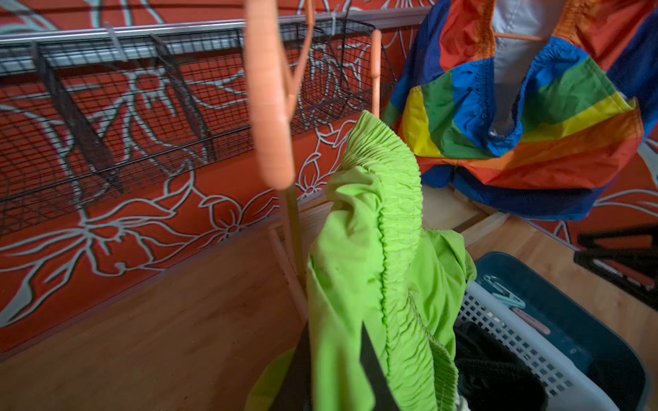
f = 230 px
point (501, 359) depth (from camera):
13 inches
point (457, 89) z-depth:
18 inches
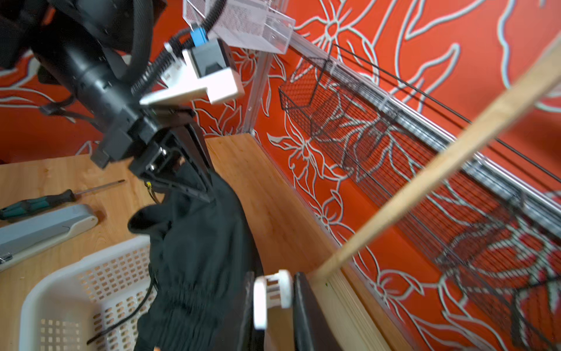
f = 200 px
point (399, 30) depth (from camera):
16 inches
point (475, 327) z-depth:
16 inches
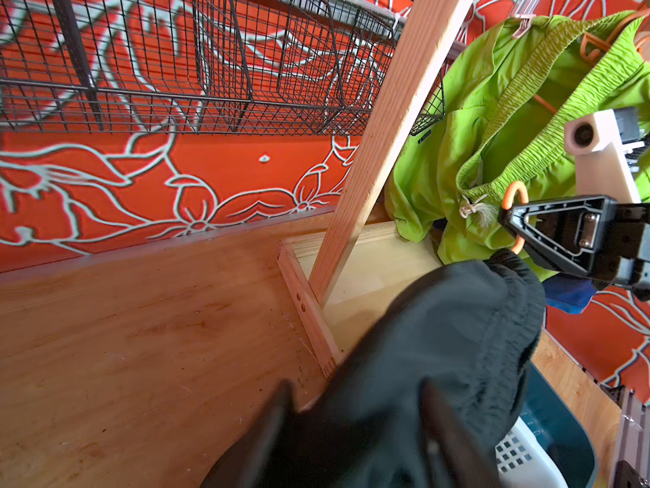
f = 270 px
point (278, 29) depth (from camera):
14 inches
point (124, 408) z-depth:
14 inches
